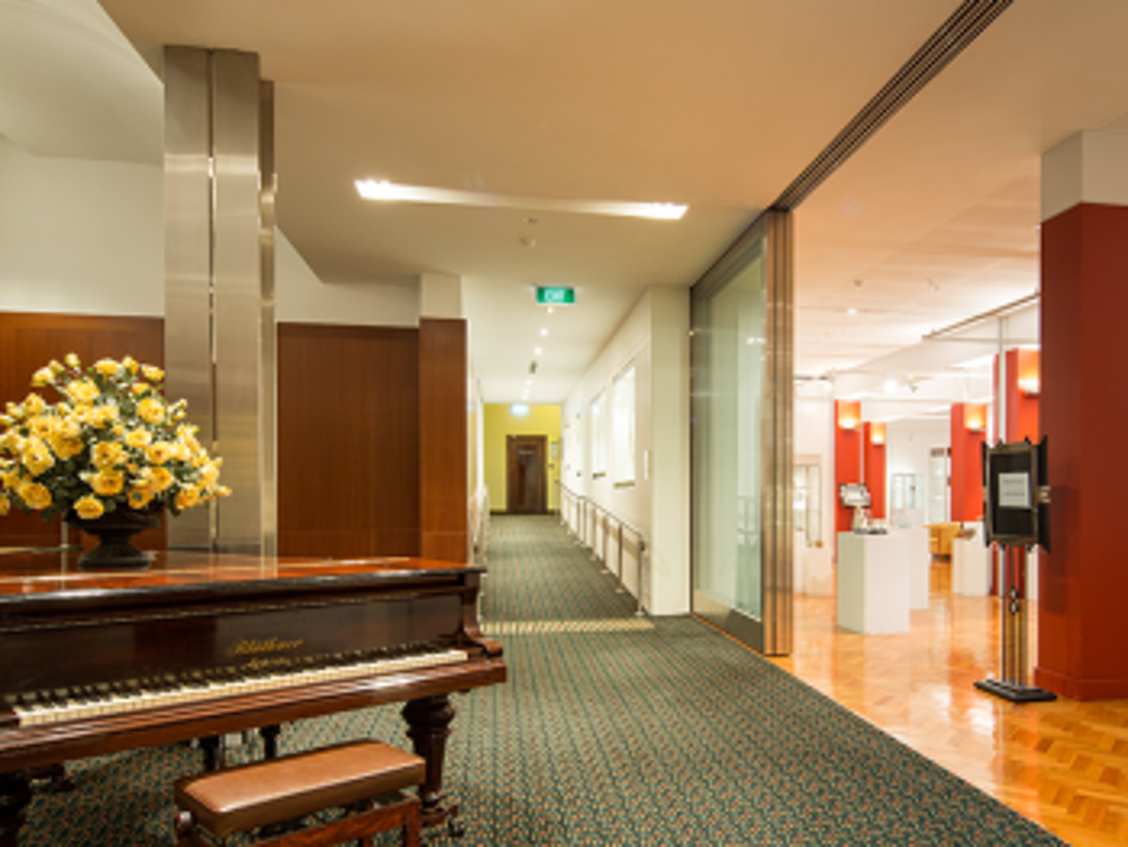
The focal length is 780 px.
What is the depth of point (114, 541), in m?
2.698
